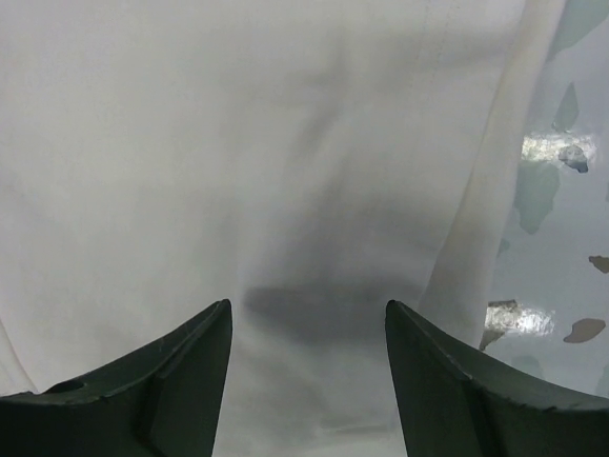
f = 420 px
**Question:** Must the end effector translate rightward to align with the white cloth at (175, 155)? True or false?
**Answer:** False

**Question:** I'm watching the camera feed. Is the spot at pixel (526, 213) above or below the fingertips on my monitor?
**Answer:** Above

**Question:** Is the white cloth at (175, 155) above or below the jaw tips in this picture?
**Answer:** Above

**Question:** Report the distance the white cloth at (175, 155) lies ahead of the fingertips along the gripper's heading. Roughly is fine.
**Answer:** ~5 cm

